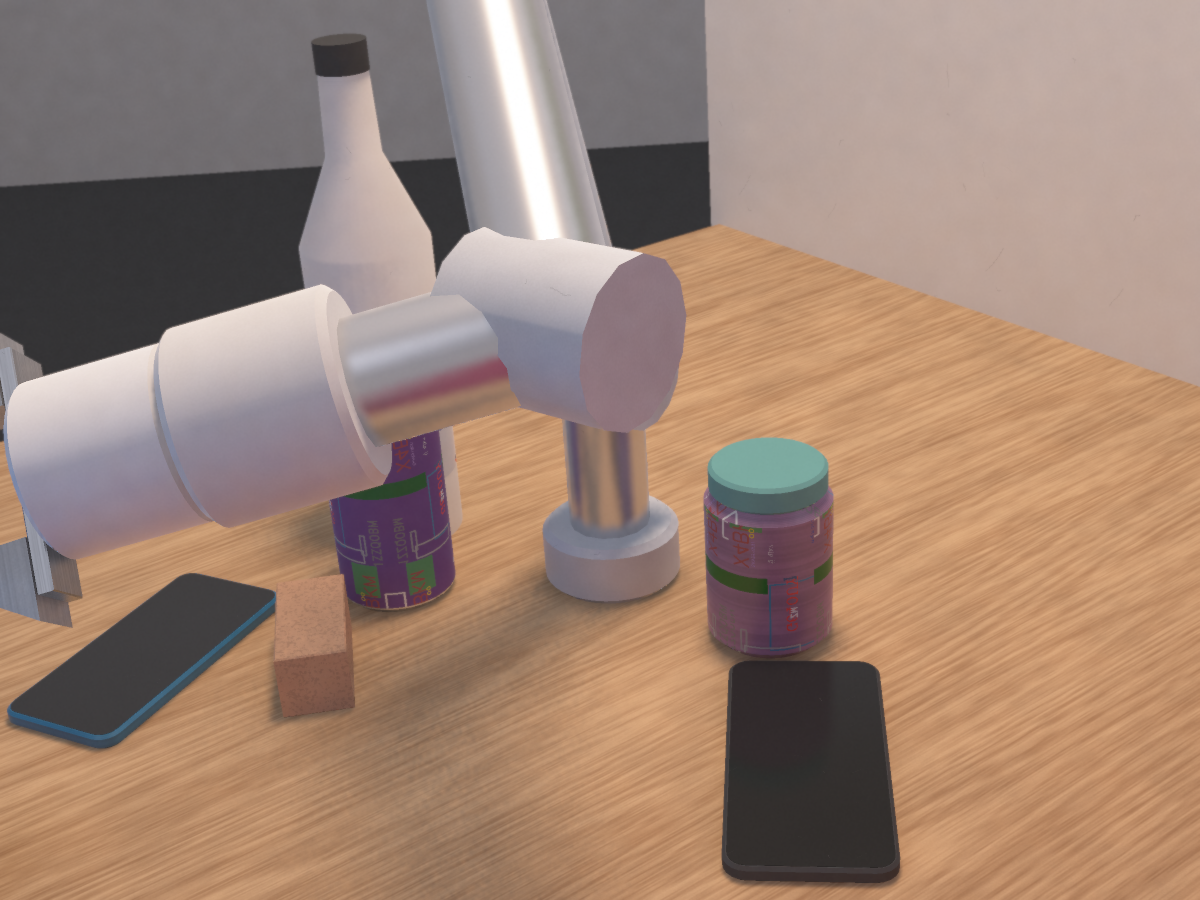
<question>i need the depth for the phone at (x=143, y=660)
(Unit: inches) Use a full sentence.</question>
<answer>From the lens, the phone at (x=143, y=660) is about 33.3 inches away.</answer>
<question>i need the depth for the box at (x=313, y=646)
(Unit: inches) Use a full sentence.</question>
<answer>From the lens, the box at (x=313, y=646) is about 31.4 inches away.</answer>
<question>i need the depth for the jar at (x=769, y=547)
(Unit: inches) Use a full sentence.</question>
<answer>From the lens, the jar at (x=769, y=547) is about 31.1 inches away.</answer>
<question>i need the depth for the surface at (x=65, y=816)
(Unit: inches) Use a full sentence.</question>
<answer>From the lens, the surface at (x=65, y=816) is about 29.3 inches away.</answer>
